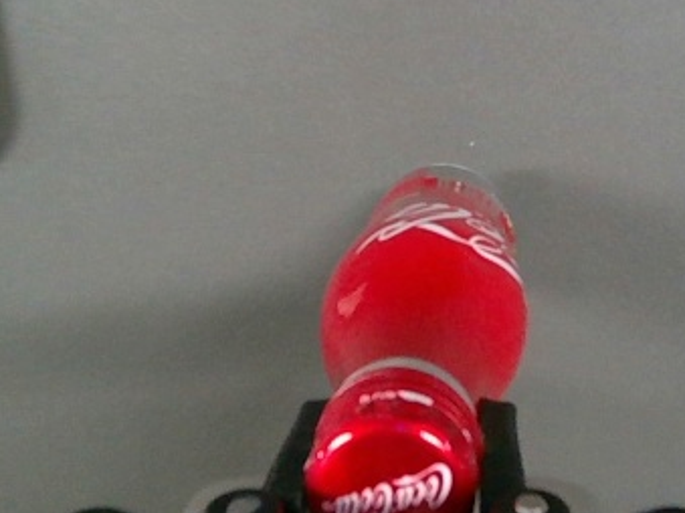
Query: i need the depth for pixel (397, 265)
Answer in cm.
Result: 17.2 centimeters or so.
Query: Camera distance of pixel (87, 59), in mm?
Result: Looks like 348 millimeters.
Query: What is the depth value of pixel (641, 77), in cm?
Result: Roughly 31.2 centimeters.
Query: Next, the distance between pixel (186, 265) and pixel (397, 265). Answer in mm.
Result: The distance is about 207 millimeters.
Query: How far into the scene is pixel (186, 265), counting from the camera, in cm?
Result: Estimated at 36.3 centimeters.
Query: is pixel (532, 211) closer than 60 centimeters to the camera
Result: Yep.
